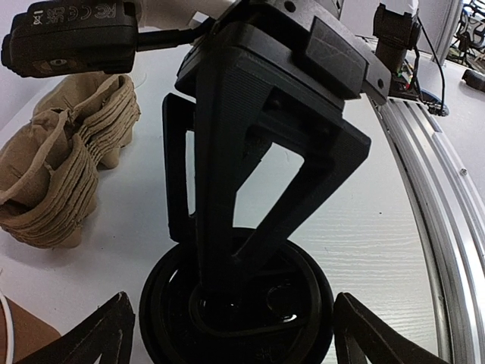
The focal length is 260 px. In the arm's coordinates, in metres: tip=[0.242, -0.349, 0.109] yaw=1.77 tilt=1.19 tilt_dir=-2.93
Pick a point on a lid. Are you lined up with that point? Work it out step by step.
Lid: at (303, 303)
Going straight down, the gripper lands at: (235, 317)
Gap right in the picture ≈ 0.031 m
Gap up in the picture ≈ 0.005 m
Picture right, in the arm's axes = (cos(yaw), sin(yaw)) = (cos(1.77), sin(1.77)) = (-0.198, 0.980)
Picture up, in the arm's axes = (-sin(yaw), cos(yaw)) = (-0.980, -0.198)
Move = gap right × picture right + gap up × picture up = 0.031 × (-0.198, 0.980) + 0.005 × (-0.980, -0.198) = (-0.011, 0.029) m
Target = tip + move = (0.242, -0.349) + (-0.011, 0.029) = (0.231, -0.320) m
Distance to move = √((-0.011)² + 0.029²) = 0.031 m
Lined up (within 0.02 m)? 0.031 ≥ 0.02, so no
